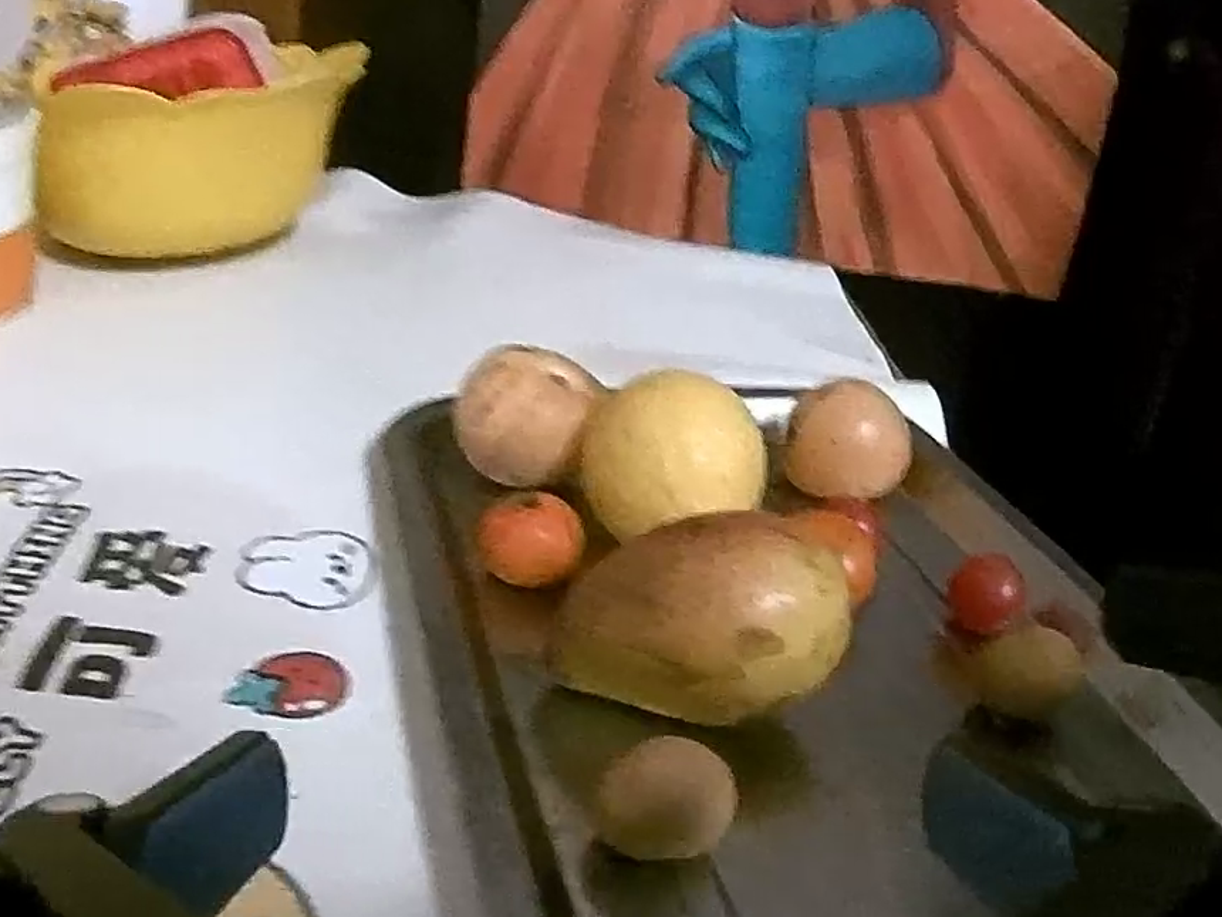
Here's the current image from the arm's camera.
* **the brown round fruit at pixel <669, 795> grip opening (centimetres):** 3.0
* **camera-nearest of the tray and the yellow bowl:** tray
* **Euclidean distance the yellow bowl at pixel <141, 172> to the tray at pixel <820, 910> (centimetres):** 43.5
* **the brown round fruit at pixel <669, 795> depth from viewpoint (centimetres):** 21.3
